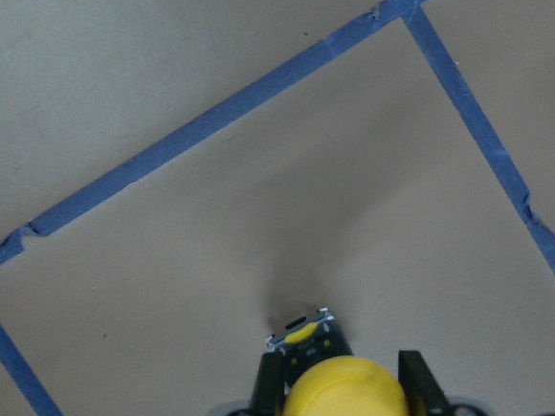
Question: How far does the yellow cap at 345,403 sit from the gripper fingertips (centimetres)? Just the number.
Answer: 2

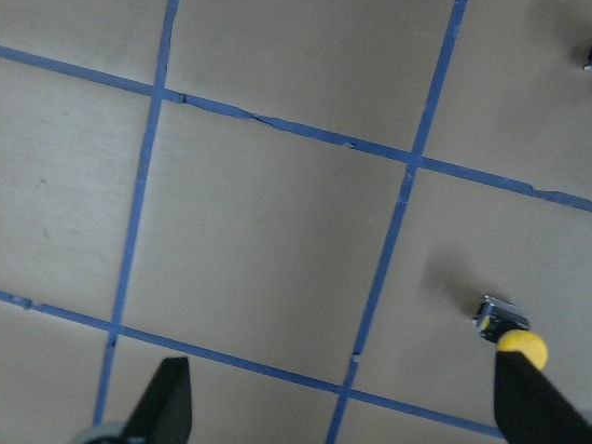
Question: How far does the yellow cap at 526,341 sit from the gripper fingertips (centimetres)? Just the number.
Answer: 30

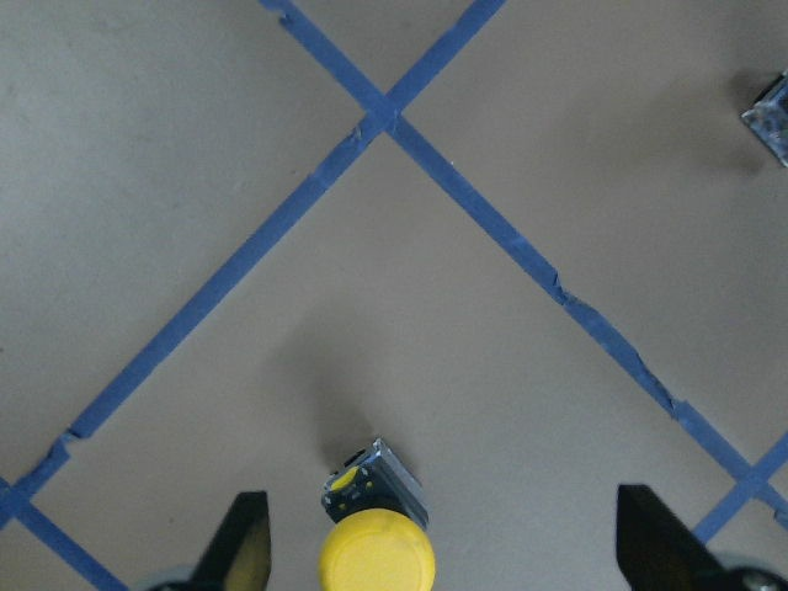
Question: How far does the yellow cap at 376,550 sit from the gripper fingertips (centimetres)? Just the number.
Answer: 4

